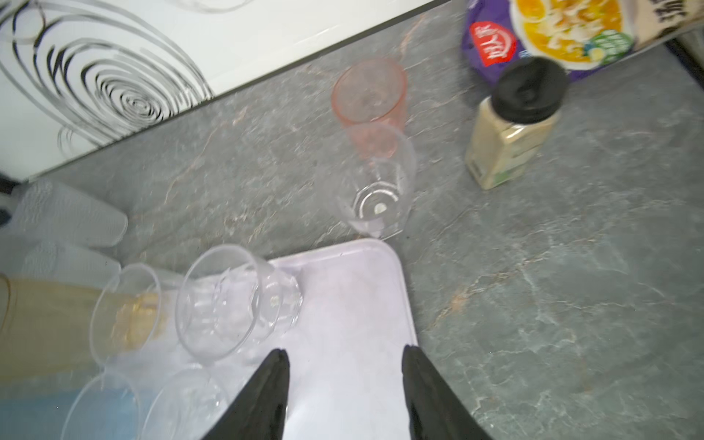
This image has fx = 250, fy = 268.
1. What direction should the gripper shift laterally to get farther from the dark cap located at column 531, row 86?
left
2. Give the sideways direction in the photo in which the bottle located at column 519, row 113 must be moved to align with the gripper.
left
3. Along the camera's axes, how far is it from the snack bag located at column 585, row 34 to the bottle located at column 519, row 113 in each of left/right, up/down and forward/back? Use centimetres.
13.3 left, 11.3 down, 9.1 back
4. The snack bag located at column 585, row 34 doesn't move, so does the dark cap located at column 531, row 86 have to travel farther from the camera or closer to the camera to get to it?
farther
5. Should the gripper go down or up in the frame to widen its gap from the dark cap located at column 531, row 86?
down
